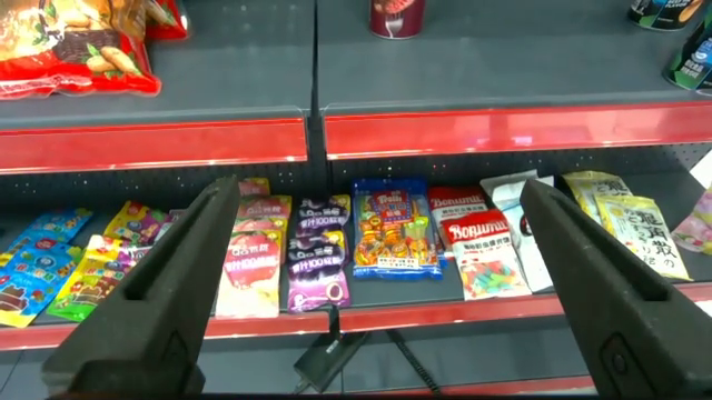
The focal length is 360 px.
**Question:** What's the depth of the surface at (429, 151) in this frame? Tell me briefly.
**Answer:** 13.0 in from the camera.

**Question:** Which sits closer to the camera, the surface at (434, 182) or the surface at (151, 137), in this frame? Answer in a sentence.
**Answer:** It looks like the surface at (151, 137) is nearer.

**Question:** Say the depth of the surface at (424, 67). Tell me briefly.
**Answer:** Approximately 14.3 in.

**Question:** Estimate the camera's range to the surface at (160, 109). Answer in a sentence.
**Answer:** The depth is 12.5 in.

